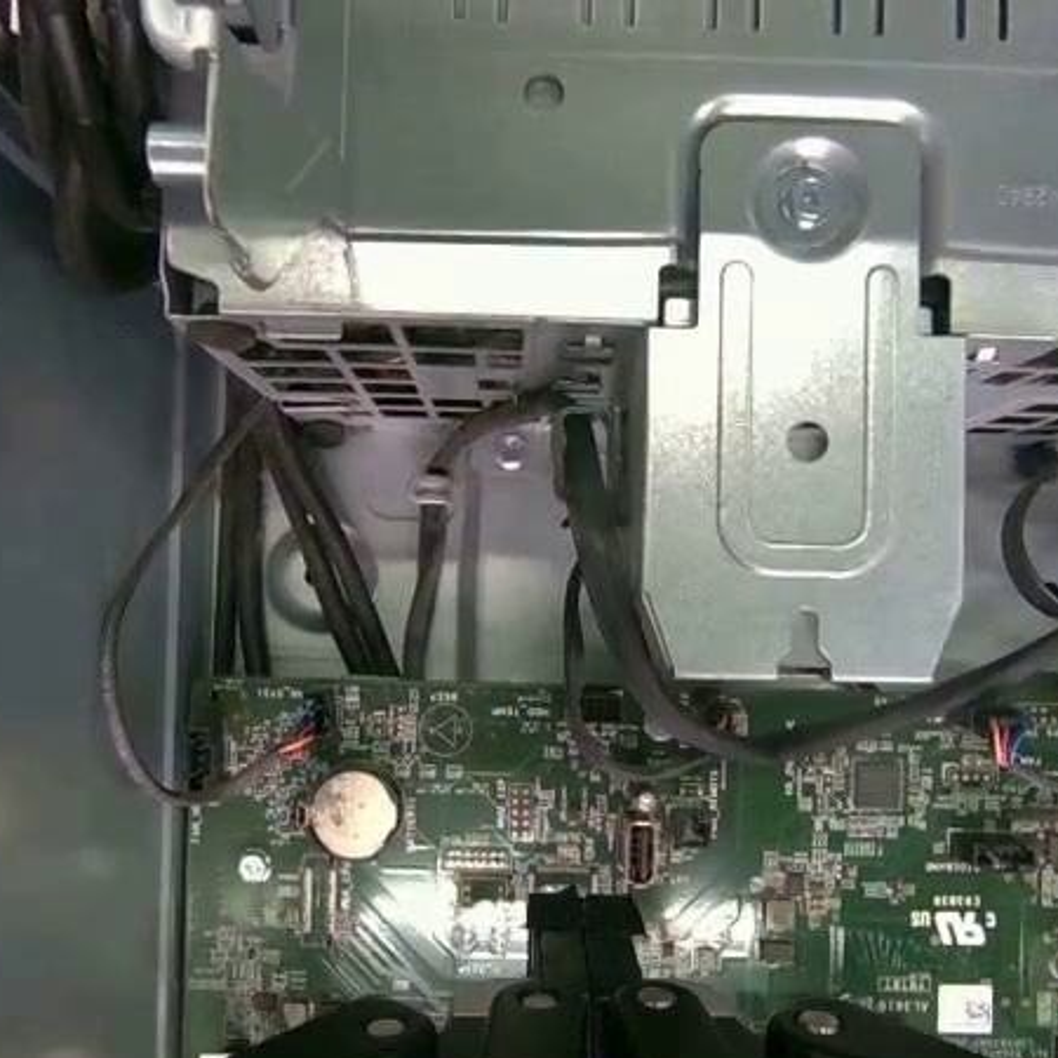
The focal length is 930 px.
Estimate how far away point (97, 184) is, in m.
0.136
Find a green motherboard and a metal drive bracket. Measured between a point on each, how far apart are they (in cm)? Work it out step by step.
Green motherboard: at (892, 875), depth ~ 22.1 cm
Metal drive bracket: at (798, 412), depth ~ 13.9 cm
Gap across the image ~ 10.7 cm
Depth gap = 22.1 - 13.9 = 8.2 cm
Total distance = sqrt(gap across the image**2 + depth gap**2) = sqrt(10.7**2 + 8.2**2) = 13.5 cm
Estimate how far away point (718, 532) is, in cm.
13.9
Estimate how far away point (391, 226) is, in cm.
14.0
